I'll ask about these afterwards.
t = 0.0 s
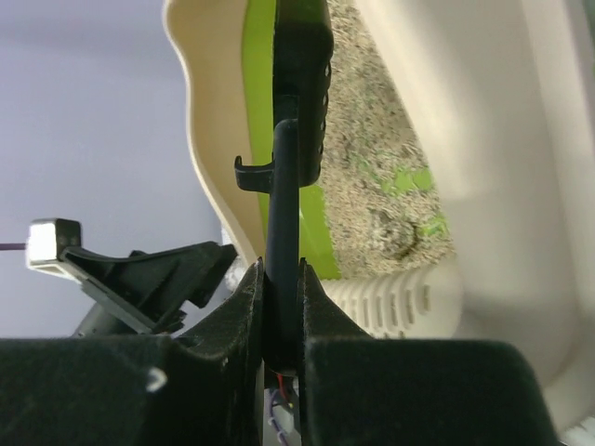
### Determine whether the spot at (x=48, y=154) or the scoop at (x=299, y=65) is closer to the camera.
the scoop at (x=299, y=65)

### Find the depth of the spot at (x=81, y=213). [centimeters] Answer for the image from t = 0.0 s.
approximately 68.7 cm

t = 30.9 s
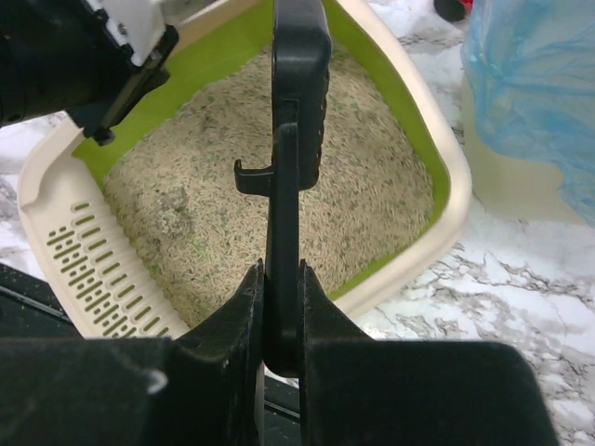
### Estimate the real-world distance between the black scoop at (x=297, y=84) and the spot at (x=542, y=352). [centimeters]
approximately 38.6 cm

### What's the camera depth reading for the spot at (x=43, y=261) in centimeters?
approximately 31.6 cm

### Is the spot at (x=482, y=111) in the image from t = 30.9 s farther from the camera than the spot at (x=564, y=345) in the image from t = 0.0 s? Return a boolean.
true

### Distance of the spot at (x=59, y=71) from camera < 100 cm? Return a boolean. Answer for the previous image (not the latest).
true

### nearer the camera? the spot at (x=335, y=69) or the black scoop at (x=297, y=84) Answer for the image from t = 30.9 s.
the black scoop at (x=297, y=84)

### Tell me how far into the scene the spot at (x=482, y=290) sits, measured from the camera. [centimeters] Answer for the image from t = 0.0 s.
approximately 13.4 cm

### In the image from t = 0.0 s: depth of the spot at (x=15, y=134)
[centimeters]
approximately 64.5 cm

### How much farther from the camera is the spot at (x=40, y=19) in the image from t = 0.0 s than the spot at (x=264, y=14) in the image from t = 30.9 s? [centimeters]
33.3 cm

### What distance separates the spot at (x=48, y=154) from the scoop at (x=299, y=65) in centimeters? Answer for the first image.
approximately 68.8 cm

